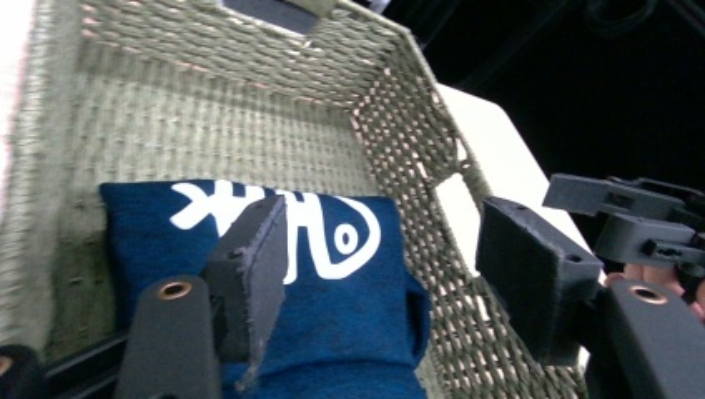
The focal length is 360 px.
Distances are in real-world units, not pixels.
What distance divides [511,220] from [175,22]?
296 millimetres

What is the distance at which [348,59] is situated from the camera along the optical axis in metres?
0.351

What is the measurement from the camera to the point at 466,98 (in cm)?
66.5

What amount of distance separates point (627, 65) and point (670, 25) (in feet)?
0.501

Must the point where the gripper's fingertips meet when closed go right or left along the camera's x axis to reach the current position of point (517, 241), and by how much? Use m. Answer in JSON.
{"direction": "right", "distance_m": 0.028}

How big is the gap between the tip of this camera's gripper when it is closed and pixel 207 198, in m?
0.127

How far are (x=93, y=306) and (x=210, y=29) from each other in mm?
220

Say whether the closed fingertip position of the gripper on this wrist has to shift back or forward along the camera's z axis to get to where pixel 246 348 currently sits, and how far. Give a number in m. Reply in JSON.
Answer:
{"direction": "back", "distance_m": 0.039}

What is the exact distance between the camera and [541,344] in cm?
7.6

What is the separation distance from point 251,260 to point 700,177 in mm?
1576

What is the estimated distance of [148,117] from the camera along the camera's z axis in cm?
27.0

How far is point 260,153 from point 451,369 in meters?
0.237

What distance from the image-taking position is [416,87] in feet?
1.076

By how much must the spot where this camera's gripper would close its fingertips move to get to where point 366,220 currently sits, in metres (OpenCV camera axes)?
(0.001, 0.008, 0.155)

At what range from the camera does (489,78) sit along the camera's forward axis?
1.643 meters

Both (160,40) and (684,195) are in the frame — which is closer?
(684,195)

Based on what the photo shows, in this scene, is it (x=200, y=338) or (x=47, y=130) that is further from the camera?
(x=47, y=130)

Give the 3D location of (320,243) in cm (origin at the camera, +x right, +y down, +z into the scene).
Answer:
(-2.1, 2.8, 23.0)

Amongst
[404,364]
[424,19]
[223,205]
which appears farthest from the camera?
[424,19]

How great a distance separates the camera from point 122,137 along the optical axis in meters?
0.251

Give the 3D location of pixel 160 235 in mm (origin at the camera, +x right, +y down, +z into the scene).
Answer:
(-85, 16, 159)

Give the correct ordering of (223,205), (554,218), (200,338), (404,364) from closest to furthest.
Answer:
(200,338) < (223,205) < (404,364) < (554,218)

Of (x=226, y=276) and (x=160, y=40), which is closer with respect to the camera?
(x=226, y=276)

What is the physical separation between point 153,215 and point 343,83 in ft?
0.854

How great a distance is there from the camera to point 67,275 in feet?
0.638

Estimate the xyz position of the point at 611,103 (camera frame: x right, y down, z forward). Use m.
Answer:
(0.971, -0.361, 1.345)

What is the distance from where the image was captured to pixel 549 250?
0.238 ft
